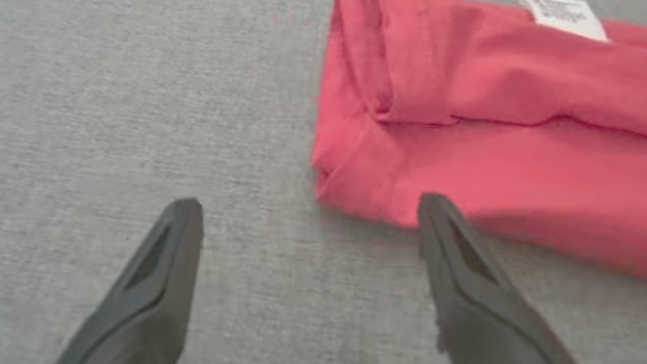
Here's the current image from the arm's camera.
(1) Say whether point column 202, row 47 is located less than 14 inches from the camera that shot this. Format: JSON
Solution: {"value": true}
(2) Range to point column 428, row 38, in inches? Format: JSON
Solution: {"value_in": 6.8}
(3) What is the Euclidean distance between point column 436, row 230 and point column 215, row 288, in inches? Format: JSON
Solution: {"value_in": 2.6}
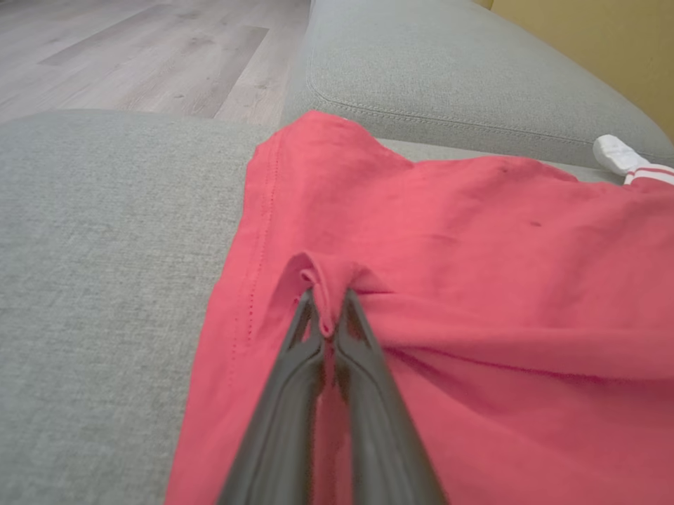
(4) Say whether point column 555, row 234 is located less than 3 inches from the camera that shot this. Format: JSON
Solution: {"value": false}
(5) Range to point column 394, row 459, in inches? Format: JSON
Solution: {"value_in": 2.2}
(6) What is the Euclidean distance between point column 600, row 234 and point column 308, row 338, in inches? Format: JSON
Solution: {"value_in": 6.7}
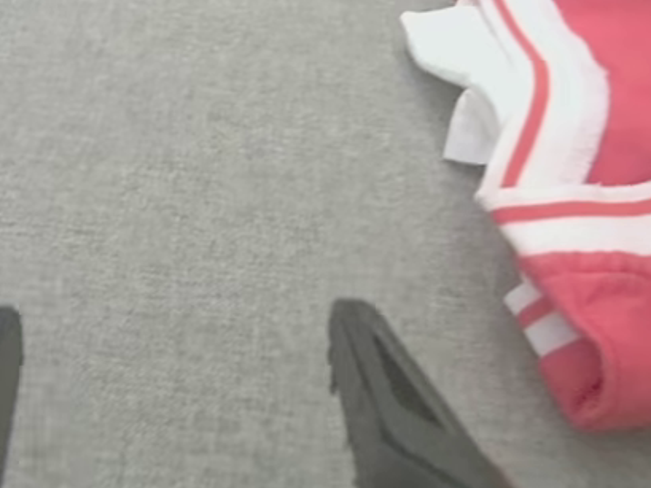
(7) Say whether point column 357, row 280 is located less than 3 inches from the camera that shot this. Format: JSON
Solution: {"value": false}
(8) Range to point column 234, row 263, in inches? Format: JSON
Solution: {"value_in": 7.1}
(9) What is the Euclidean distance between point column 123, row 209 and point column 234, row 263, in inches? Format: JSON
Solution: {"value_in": 1.2}
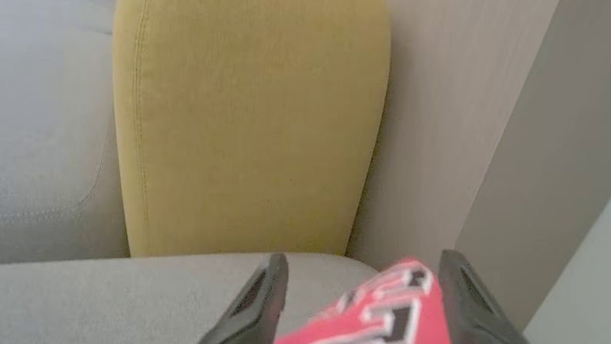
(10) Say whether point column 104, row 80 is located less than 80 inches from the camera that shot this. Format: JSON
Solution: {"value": true}
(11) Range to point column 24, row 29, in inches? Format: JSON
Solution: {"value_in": 47.4}
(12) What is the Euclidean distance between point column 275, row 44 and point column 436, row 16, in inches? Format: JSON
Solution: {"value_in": 6.6}
